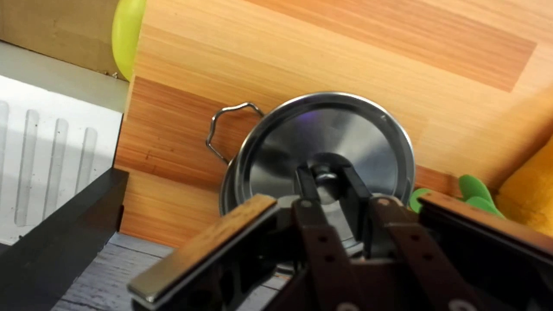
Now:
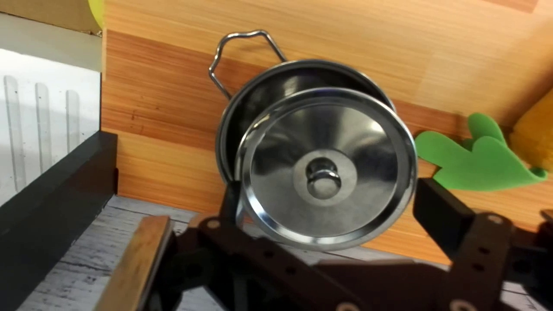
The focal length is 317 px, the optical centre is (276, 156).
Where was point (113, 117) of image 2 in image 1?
[128, 155]
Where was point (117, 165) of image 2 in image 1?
[123, 202]
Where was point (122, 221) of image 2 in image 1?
[123, 260]
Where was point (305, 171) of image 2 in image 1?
hidden
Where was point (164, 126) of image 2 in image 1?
[177, 167]
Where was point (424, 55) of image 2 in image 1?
[420, 120]
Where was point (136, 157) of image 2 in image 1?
[144, 195]
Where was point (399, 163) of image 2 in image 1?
hidden
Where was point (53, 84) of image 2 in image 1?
[74, 121]
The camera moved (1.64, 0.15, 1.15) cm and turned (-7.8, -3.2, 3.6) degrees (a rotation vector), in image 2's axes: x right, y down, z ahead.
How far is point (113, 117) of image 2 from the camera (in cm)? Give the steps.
Match in image 1: (128, 155)
Lens distortion: small
With the camera's turn undone = (128, 155) rotated by (7.8, 3.2, -3.6) degrees = (147, 121)
Parallax in x = 147 - 113 = 34 px
Pixels from centre = 147 - 276 = -129 px
Depth = (focal length * move right - pixels from centre * move ahead) / parallax = (317 * 1.64 - (-129) * 1.15) / 34 = (519.88 - (-148.35)) / 34 = 668.23 / 34 = 19.7 cm
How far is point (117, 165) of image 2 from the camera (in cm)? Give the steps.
Match in image 1: (123, 202)
Lens distortion: small
With the camera's turn undone = (123, 202) rotated by (7.8, 3.2, -3.6) degrees = (148, 167)
Parallax in x = 148 - 117 = 31 px
Pixels from centre = 148 - 276 = -128 px
Depth = (focal length * move right - pixels from centre * move ahead) / parallax = (317 * 1.64 - (-128) * 1.15) / 31 = (519.88 - (-147.2)) / 31 = 667.08 / 31 = 21.5 cm
